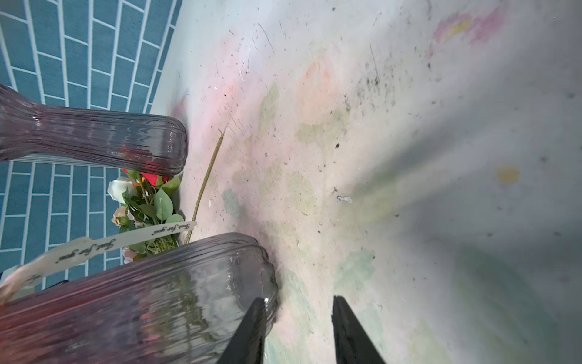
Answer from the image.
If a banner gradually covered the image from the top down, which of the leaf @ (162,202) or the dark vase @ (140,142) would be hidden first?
the dark vase
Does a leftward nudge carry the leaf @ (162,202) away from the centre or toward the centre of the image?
away from the centre
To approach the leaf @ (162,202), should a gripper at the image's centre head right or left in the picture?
left
